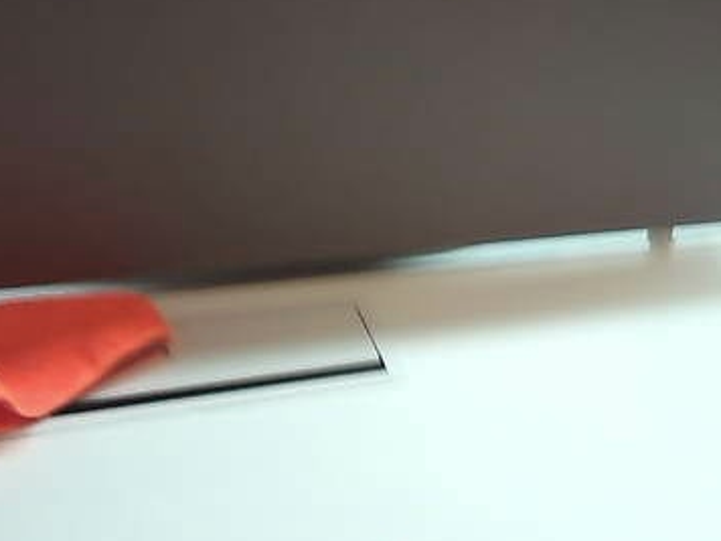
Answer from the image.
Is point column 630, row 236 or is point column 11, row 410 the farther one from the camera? point column 630, row 236
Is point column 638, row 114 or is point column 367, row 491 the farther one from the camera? point column 638, row 114
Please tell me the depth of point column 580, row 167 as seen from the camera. 775mm
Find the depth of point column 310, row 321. 734mm
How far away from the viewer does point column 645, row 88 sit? 747mm
